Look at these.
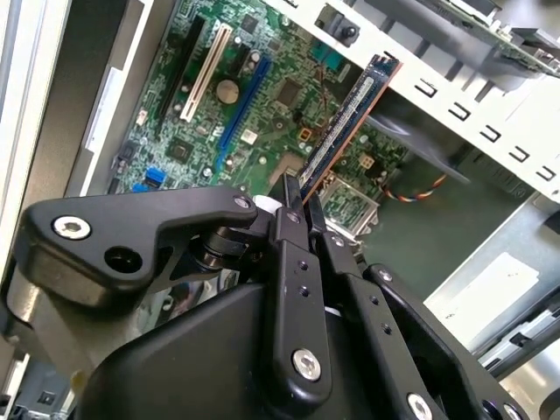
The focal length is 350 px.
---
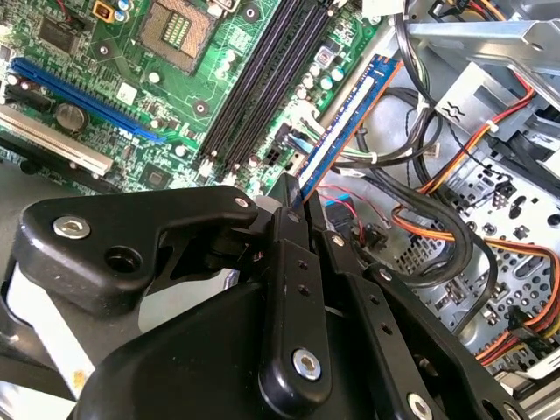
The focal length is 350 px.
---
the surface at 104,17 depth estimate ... 23 cm
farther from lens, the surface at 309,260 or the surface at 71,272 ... the surface at 309,260
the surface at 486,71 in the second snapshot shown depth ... 24 cm
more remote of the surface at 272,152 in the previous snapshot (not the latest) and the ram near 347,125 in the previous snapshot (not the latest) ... the surface at 272,152 in the previous snapshot (not the latest)
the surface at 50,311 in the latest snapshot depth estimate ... 7 cm
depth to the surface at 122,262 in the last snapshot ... 7 cm
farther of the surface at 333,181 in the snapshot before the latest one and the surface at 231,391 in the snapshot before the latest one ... the surface at 333,181 in the snapshot before the latest one
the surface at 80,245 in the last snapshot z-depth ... 7 cm
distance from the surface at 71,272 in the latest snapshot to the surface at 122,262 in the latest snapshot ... 1 cm
